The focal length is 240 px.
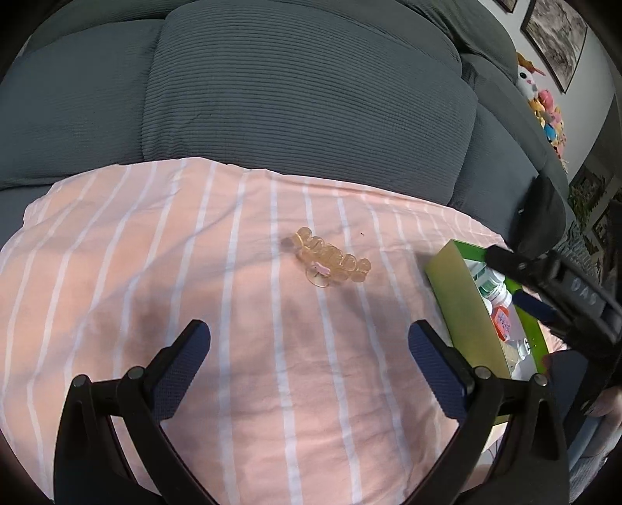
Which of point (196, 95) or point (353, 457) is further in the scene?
point (196, 95)

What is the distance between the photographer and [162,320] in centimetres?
19.1

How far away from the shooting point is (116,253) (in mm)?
201

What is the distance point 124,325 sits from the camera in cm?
16.9

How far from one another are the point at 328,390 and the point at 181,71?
0.459 m

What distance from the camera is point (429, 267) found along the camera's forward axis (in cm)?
32.7

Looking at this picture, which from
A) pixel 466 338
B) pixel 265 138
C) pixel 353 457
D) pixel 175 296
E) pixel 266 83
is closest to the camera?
pixel 353 457

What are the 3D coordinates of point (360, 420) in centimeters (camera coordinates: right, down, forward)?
(4.6, 15.6, 18.1)

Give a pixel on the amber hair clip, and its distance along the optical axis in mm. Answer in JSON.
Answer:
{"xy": [331, 261], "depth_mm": 266}

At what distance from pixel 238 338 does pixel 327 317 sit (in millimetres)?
98

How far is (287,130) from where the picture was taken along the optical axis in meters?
0.326

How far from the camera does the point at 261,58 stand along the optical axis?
0.254 m

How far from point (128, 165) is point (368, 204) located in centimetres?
41.9

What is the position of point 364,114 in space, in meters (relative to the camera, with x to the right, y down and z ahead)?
(0.086, -0.223, 0.326)

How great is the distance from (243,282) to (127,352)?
0.480 feet

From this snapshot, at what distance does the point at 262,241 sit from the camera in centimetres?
30.0

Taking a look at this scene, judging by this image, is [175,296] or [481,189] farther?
[481,189]

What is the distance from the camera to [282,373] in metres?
0.199
